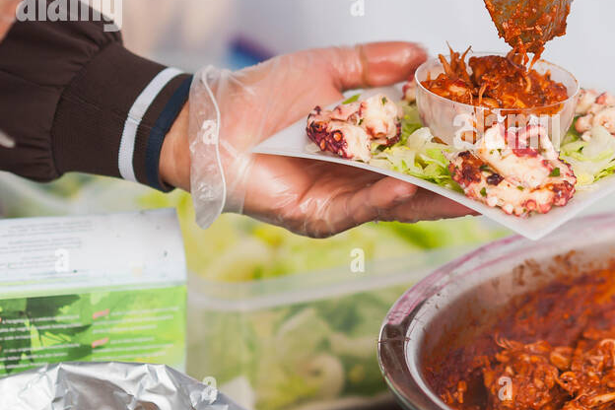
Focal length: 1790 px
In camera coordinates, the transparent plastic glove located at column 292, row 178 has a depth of 0.818 m.
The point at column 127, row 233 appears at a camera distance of 0.751 m.
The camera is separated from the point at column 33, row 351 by 0.735 m.
